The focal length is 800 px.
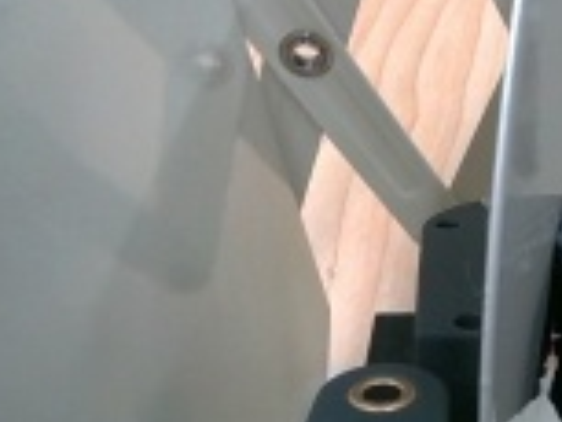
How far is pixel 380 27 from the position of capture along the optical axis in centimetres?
32.0

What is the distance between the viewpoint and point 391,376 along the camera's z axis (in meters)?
0.078

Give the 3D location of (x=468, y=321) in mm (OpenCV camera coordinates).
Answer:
(20, 12, 85)

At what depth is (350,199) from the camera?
0.255 metres

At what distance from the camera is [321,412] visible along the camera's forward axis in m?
0.074

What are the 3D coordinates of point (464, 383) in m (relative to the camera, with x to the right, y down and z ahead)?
(0.019, 0.018, 0.081)

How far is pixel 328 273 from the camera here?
238 mm

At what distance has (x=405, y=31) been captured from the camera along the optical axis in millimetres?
315

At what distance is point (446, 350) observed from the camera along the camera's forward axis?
81 mm

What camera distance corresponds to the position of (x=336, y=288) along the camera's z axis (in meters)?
0.234

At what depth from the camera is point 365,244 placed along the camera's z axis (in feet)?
0.795
